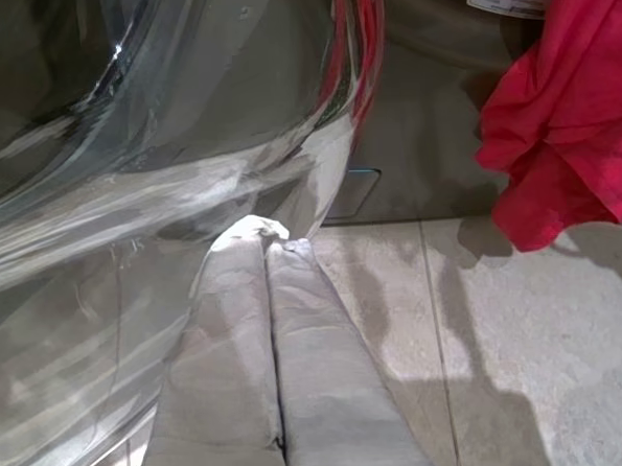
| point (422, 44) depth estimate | 0.510 m |
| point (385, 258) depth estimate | 0.801 m |
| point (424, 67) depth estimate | 0.530 m |
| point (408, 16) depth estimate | 0.493 m |
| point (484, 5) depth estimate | 0.516 m |
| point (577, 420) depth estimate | 0.769 m |
